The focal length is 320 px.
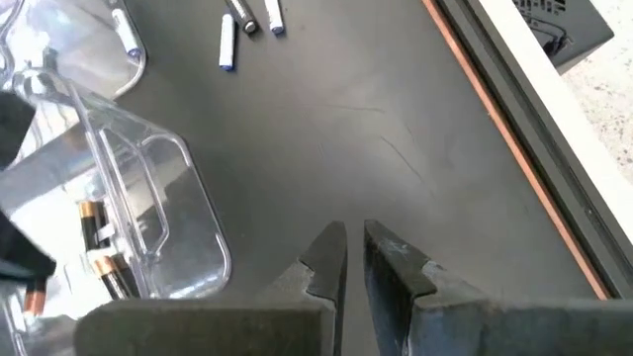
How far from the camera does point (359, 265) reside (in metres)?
0.23

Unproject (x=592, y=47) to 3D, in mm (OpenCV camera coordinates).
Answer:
(387, -186, 448)

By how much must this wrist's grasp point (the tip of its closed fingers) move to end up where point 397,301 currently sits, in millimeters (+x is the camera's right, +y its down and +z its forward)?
(7, 9, -38)

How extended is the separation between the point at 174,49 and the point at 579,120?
31.0 centimetres

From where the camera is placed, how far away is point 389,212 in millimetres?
231

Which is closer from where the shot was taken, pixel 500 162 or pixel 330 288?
pixel 330 288

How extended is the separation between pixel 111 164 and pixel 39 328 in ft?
0.77

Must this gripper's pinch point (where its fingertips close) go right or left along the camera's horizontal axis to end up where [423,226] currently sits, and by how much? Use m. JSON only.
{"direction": "right", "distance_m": 0.063}

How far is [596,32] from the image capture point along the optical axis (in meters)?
0.45

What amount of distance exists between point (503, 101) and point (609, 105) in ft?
3.41

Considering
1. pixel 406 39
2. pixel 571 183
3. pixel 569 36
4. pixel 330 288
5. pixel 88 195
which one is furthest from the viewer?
pixel 569 36

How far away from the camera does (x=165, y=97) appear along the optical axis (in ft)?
0.91

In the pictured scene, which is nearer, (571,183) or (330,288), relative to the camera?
(330,288)

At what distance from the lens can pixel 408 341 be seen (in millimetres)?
65

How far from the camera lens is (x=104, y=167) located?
0.16 meters

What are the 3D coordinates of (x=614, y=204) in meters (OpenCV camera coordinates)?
(0.174, 0.015, 0.187)

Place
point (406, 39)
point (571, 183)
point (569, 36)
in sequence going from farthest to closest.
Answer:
point (569, 36), point (406, 39), point (571, 183)

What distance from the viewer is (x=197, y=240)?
0.26m

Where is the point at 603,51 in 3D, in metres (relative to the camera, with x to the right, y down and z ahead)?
(0.850, -0.382, 0.949)

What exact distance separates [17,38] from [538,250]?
496mm

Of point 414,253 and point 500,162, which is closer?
point 414,253

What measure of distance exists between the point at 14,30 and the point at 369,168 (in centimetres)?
38.0

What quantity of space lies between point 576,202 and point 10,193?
0.47 metres

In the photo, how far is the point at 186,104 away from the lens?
27.2 cm

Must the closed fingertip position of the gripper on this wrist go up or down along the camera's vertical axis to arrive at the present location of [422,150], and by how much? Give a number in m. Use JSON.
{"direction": "up", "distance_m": 0.039}

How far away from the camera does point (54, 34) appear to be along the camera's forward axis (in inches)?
12.14

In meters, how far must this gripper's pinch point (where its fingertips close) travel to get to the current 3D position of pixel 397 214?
0.13
